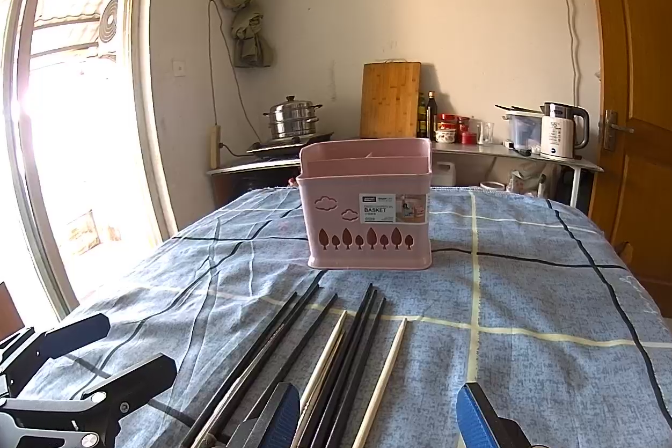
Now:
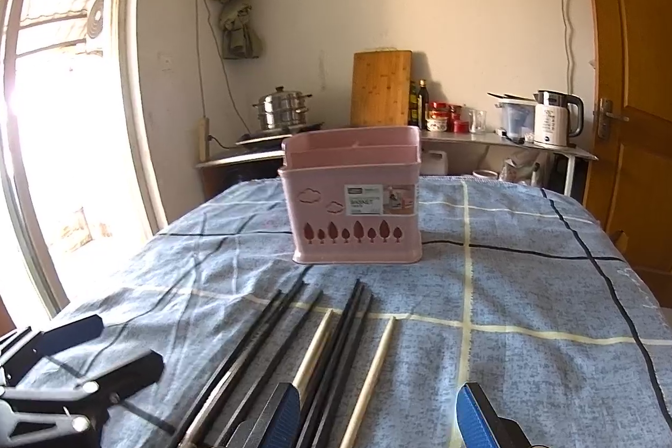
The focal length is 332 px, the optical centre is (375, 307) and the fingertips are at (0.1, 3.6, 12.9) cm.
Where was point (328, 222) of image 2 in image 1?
[343, 229]
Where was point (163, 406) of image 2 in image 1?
[182, 399]
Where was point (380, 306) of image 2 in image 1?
[393, 309]
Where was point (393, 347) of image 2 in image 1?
[405, 346]
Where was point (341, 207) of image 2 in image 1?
[355, 214]
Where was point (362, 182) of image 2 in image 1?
[376, 191]
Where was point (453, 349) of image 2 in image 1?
[462, 349]
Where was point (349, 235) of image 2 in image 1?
[363, 242]
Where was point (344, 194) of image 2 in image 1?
[359, 202]
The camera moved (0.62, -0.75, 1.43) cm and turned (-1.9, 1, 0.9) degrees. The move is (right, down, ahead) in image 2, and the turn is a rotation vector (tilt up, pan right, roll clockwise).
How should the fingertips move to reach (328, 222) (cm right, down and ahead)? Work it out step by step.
Match in image 1: (343, 229)
Lens distortion: small
With the camera's turn undone = (343, 229) rotated by (1.9, -1, -0.9) degrees = (336, 218)
Shift in x = 336 - 328 = 8 px, too small to triangulate
Depth by eye ≈ 34.4 cm
Right of the camera ≈ -5.0 cm
Down from the camera ≈ -9.0 cm
Offset = (right, down, depth) - fingertips = (-5.0, -9.0, 34.4) - (0.1, 3.6, 12.9) = (-5.1, -12.6, 21.5) cm
Would closing now pinch that exact spot? no
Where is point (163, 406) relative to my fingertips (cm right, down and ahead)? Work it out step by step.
Match in image 1: (182, 399)
Lens distortion: too large to triangulate
Depth by eye ≈ 20.2 cm
Right of the camera ≈ -15.9 cm
Down from the camera ≈ 7.4 cm
Offset = (right, down, depth) - fingertips = (-15.9, 7.4, 20.2) - (0.1, 3.6, 12.9) = (-16.0, 3.8, 7.3) cm
Would closing now pinch that exact spot? no
